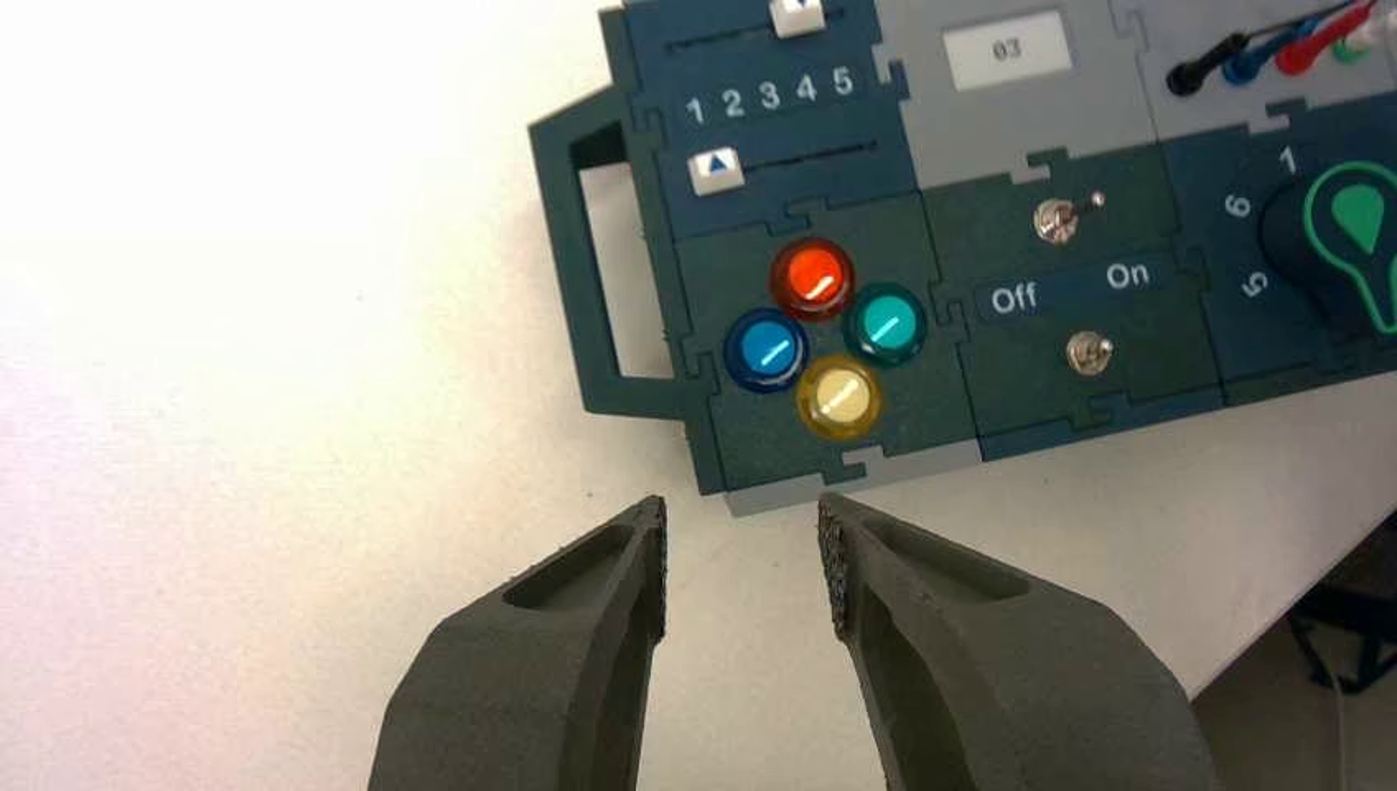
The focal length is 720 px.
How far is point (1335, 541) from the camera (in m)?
0.363
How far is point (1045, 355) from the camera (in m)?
0.281
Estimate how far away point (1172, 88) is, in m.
0.286
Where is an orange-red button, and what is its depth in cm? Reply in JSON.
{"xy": [812, 272], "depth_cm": 27.4}
